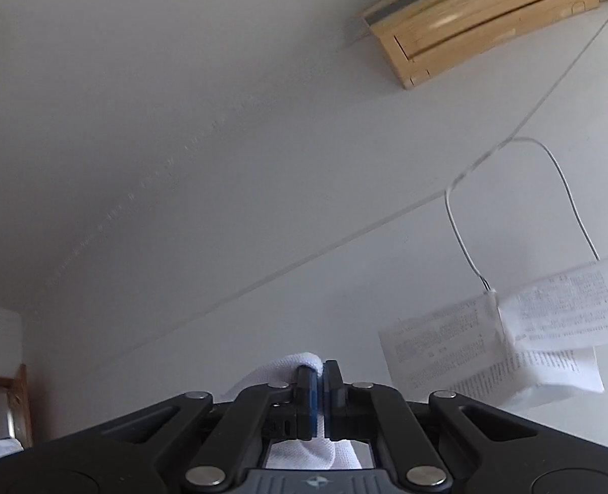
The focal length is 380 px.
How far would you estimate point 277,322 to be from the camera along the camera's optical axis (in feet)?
3.342

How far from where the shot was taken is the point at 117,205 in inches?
68.91

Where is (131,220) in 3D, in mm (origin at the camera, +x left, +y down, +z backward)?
(805, -134, -1635)

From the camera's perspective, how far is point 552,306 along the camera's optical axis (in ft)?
1.442

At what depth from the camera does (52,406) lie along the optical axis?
68.27 inches

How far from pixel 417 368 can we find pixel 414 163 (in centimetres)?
59.2

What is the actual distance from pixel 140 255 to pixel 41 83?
2.752 feet

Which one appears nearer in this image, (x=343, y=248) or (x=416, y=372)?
(x=416, y=372)

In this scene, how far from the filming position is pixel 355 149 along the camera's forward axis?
1057 millimetres

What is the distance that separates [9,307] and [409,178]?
303.9 cm

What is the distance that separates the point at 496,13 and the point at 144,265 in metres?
1.542

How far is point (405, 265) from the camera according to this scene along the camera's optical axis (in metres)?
0.871

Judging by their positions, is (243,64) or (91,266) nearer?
(243,64)

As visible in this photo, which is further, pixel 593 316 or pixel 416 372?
pixel 416 372

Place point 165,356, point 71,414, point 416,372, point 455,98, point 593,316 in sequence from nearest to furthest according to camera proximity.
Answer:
point 593,316, point 416,372, point 455,98, point 165,356, point 71,414

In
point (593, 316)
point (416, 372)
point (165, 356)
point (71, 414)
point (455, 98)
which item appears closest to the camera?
point (593, 316)

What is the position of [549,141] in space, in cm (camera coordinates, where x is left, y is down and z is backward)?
(-59.0, -27.4, -75.6)

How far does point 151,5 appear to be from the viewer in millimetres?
941

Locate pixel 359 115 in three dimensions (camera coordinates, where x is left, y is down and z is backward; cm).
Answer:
(-16.3, -39.9, -108.9)

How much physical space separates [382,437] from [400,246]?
852mm

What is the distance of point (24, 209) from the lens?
156.9cm

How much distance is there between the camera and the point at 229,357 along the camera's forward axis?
3.514ft

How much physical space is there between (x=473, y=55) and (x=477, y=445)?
116.2cm
